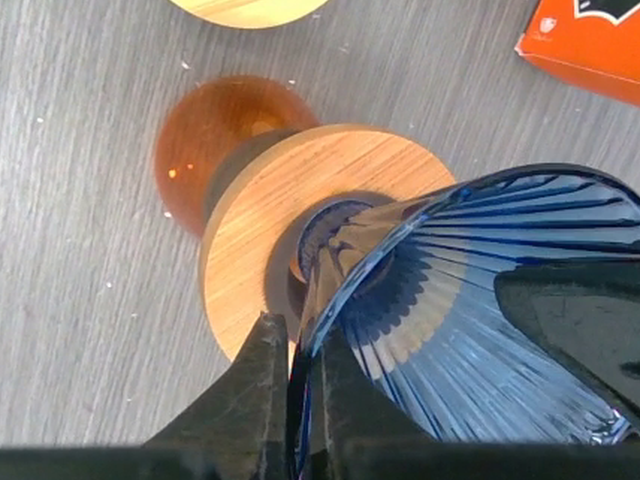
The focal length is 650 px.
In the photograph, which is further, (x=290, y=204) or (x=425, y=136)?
(x=425, y=136)

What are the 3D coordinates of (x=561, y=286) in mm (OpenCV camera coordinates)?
(56, 11, 151)

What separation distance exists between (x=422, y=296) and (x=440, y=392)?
27mm

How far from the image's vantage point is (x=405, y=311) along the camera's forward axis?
186 mm

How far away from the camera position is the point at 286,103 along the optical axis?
1.090 feet

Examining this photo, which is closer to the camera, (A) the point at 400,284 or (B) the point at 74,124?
(A) the point at 400,284

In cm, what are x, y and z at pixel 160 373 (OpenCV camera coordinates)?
(-9.4, 7.9, 37.9)

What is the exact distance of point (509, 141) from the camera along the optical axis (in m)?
0.407

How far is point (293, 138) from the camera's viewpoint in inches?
8.01

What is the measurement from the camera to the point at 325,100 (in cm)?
35.1

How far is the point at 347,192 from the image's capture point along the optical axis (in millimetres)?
212

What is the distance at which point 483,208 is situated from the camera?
0.165 meters

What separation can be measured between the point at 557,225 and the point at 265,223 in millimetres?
89

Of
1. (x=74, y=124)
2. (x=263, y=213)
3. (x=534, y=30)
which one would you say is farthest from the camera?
(x=534, y=30)

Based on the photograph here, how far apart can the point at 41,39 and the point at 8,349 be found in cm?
16.1

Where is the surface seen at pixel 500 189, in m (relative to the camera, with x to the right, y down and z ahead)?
(0.042, -0.012, 0.151)

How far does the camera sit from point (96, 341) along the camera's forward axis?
0.356 m

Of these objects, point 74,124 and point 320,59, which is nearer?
point 74,124

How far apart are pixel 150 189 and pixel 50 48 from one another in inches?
3.20

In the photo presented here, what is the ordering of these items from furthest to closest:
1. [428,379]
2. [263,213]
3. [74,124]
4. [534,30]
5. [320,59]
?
[534,30] → [320,59] → [74,124] → [263,213] → [428,379]

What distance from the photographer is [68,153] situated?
312 millimetres

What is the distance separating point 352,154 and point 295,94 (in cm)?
14.5

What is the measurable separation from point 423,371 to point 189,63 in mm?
205
